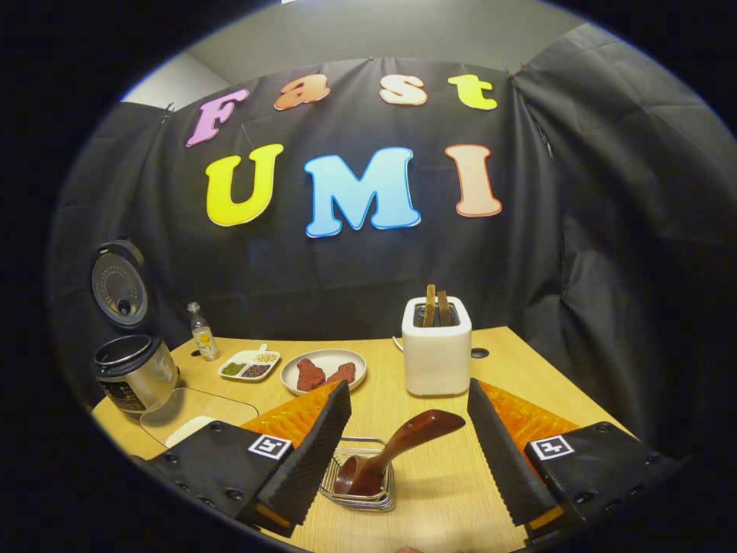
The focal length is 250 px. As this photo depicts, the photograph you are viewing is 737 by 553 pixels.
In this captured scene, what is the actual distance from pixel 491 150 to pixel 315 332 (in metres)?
0.96

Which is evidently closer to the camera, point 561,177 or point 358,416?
point 358,416

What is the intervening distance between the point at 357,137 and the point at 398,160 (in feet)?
0.61

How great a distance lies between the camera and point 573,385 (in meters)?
0.29

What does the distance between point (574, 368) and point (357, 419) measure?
0.68 m

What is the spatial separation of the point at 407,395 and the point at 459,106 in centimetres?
108.2

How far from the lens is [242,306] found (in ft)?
2.66

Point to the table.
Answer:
(448, 491)

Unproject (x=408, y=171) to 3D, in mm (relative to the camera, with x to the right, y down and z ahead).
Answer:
(117, -386, 723)

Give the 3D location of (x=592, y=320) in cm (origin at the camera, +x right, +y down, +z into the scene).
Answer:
(62.8, 14.4, 47.0)

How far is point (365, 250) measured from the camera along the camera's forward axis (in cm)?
76.3

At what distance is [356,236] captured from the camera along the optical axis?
760 millimetres

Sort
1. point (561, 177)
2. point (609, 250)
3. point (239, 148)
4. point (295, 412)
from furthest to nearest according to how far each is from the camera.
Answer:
point (239, 148) → point (561, 177) → point (609, 250) → point (295, 412)

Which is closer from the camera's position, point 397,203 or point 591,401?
point 591,401

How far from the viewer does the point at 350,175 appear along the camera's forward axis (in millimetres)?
737

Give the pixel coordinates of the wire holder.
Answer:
(387,501)

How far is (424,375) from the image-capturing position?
0.39 meters

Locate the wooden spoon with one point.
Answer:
[421, 428]

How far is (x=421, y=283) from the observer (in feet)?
2.50

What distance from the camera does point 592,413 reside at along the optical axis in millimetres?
201
